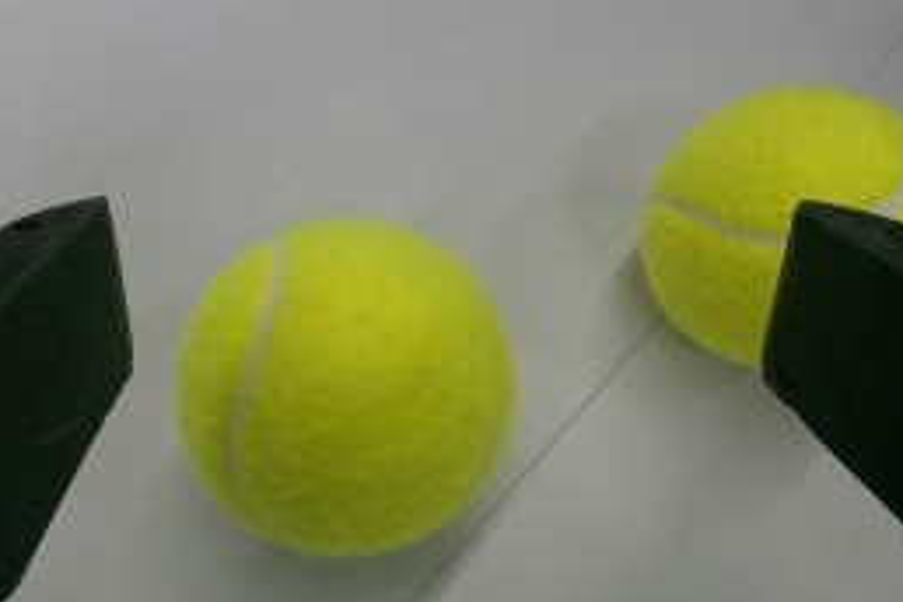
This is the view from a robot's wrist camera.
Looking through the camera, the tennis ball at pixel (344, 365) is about 12 cm away.
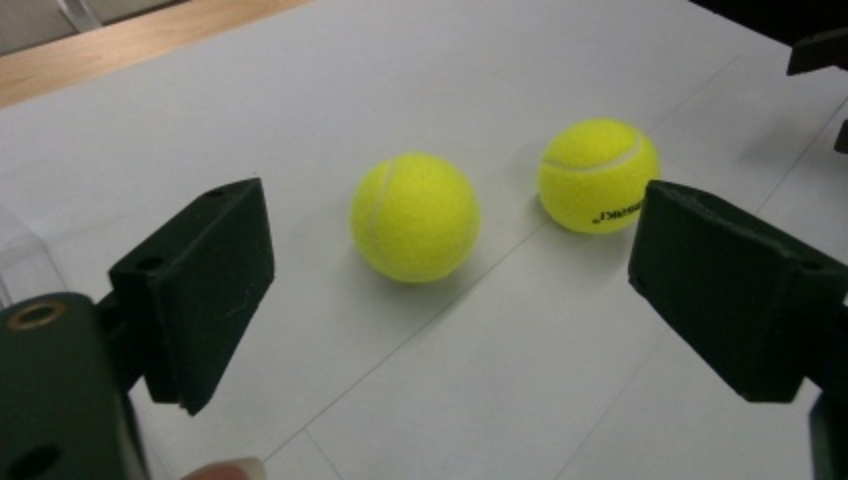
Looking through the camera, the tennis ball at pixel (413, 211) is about 20 cm away.
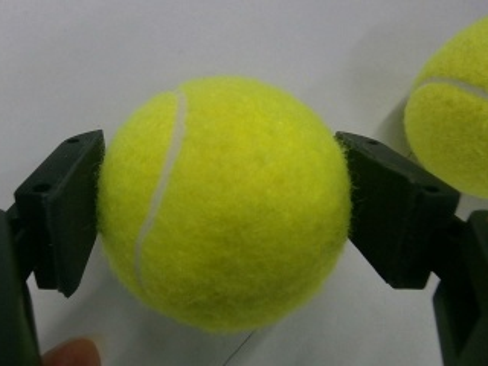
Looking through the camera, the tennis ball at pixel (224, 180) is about 6 cm away.
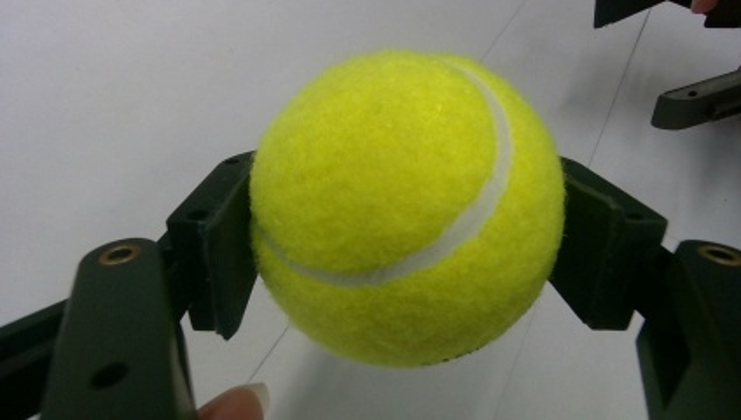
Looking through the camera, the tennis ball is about 6 cm away.
